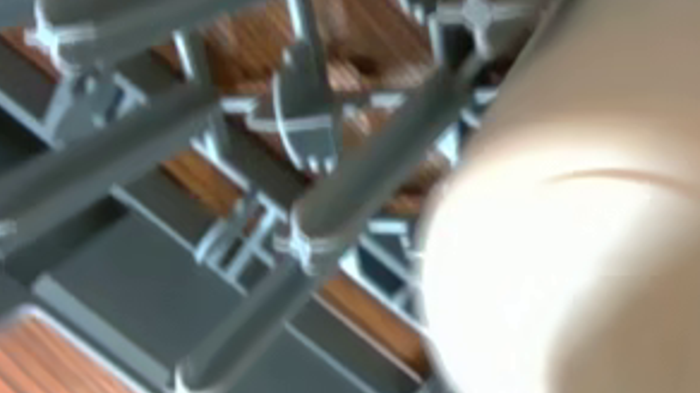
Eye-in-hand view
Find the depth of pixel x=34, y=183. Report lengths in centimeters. Its depth is about 18.1 cm.
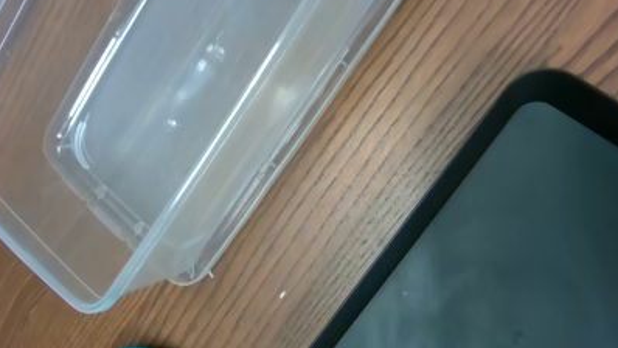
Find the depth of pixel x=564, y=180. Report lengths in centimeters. Its depth is about 29.5 cm.
